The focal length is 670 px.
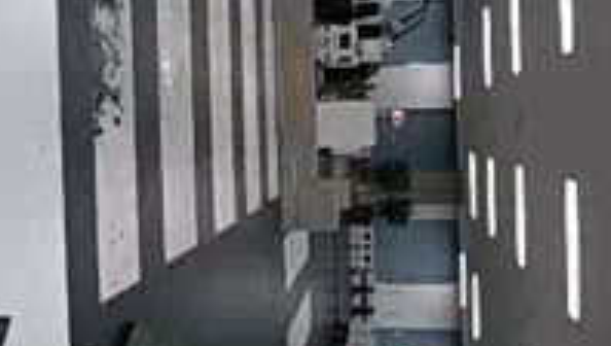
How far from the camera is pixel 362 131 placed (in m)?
8.982

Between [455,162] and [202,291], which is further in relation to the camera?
[455,162]

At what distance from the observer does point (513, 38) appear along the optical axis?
8398 millimetres

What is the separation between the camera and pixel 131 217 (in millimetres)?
2749

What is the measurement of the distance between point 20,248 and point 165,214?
266.3cm

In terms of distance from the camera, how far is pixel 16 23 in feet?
1.776

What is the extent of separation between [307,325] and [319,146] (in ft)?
7.544

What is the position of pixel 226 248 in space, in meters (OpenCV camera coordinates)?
(-0.522, 0.493, 4.393)

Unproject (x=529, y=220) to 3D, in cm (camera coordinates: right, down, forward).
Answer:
(257.8, 54.8, 808.0)

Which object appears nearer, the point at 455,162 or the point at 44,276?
the point at 44,276

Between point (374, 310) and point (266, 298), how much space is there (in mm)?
9199

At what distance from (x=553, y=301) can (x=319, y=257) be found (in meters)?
3.847

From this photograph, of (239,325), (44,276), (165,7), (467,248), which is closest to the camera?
(44,276)

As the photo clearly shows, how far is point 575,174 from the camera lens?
612.3cm

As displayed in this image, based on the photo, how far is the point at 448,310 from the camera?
47.334 feet

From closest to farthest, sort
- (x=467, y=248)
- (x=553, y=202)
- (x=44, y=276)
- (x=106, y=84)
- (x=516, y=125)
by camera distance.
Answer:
1. (x=44, y=276)
2. (x=106, y=84)
3. (x=553, y=202)
4. (x=516, y=125)
5. (x=467, y=248)

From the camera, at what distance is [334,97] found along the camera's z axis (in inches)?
374.03

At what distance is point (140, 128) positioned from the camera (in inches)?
112.82

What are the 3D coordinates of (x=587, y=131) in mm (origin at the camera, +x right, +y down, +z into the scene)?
(2309, -350, 5723)

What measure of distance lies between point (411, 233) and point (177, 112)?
1173.1 cm

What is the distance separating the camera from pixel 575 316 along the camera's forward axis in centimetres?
619.8

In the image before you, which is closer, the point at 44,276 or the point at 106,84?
the point at 44,276

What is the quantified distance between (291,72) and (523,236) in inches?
140.48
